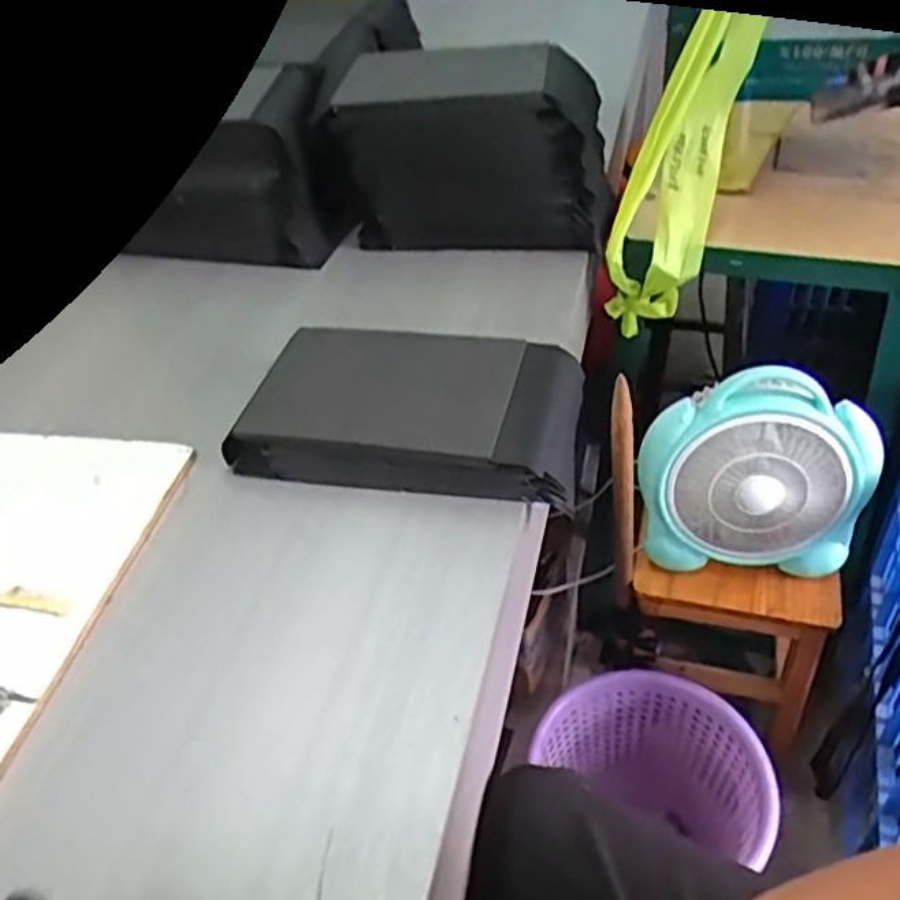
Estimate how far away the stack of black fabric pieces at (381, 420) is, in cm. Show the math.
Opposite edges: (222, 442), (575, 484)
Actual size ≈ 30.5 cm
Size in pixels = √((575 - 222)² + (484 - 442)²) = 355 px
Focal length ≈ 800 px
Distance = focal length · actual size / size in pixels = 800 · 30.5 / 355 = 68.7 cm
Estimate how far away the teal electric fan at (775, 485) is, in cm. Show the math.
Opposite edges: (635, 467), (883, 467)
Actual size ≈ 27.0 cm
Size in pixels = 883 - 635 = 248 px
Distance = focal length · actual size / size in pixels = 800 · 27.0 / 248 = 87.1 cm
